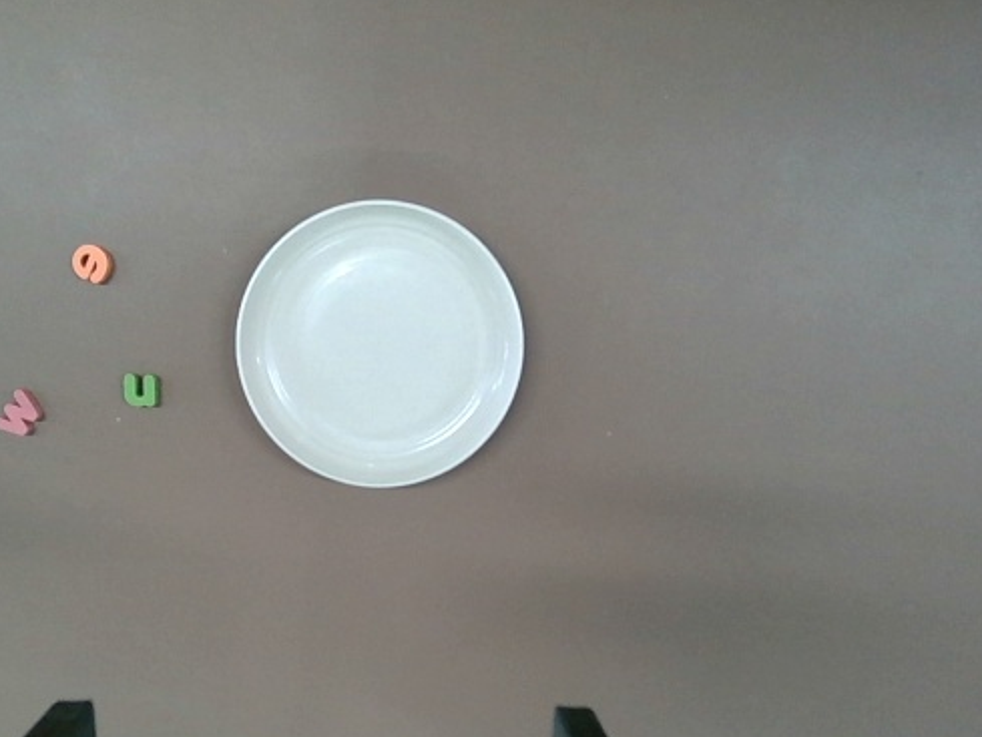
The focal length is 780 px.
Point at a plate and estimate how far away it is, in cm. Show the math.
Location: (380, 332)
Edge pixels: (237, 344), (523, 344)
Size in pixels = 523 - 237 = 286 px
Real size ≈ 19.8 cm
Distance from the camera = focal length · real size / size in pixels = 780 · 19.8 / 286 = 54.0 cm
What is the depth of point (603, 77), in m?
0.519
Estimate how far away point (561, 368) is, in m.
0.560
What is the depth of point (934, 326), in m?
0.543
